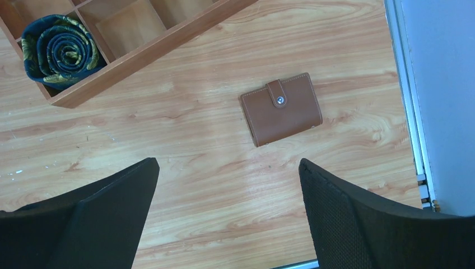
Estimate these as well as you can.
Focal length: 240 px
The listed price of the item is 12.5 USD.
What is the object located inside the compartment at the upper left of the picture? It is a rolled-up item that looks like dark blue and green patterned fabric.
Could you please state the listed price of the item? 12.5 USD
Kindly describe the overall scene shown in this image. The image shows a light wood-grain surface viewed from above, with a brown wallet-like item lying on it and a wooden compartmented box at the upper left. A blue panel runs along the right side. Two dark gripper fingers extend into view from the lower edge.
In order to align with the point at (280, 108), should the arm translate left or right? Right.
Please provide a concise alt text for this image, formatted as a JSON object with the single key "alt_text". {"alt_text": "Overhead view of a wood-grain surface with a brown snap-fastened wallet, a compartmented wooden box holding a rolled patterned fabric item, and dark gripper fingers in the foreground."}
